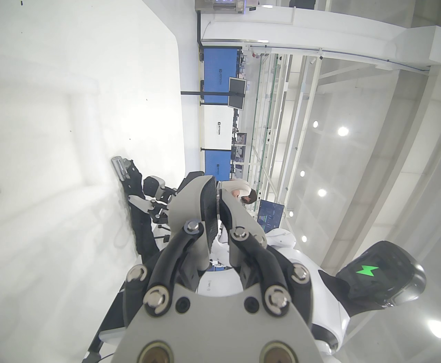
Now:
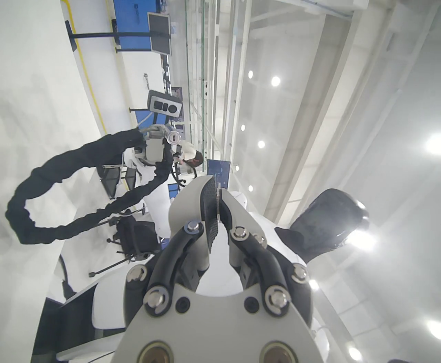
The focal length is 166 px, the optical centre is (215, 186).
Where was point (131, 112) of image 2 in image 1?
[201, 151]
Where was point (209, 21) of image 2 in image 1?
[279, 79]
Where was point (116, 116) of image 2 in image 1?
[190, 152]
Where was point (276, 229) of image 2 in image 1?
[320, 271]
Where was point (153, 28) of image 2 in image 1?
[232, 89]
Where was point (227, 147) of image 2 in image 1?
[283, 190]
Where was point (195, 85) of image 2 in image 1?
[259, 132]
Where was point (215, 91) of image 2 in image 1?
[277, 138]
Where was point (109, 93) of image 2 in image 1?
[187, 134]
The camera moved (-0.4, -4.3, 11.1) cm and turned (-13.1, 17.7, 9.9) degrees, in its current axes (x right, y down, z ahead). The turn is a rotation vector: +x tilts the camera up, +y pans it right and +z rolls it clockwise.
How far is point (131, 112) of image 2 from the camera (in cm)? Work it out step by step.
In image 1: (201, 151)
Lens distortion: small
Without the rotation = (201, 151) rotated by (13.1, -17.7, -9.9) degrees = (132, 112)
Disparity in x = 132 - 131 = 1 px, too small to triangulate
Estimated depth ≈ 362.8 cm
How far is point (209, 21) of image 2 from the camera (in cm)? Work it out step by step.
In image 1: (279, 79)
Lens distortion: too large to triangulate
Estimated depth ≈ 374.8 cm
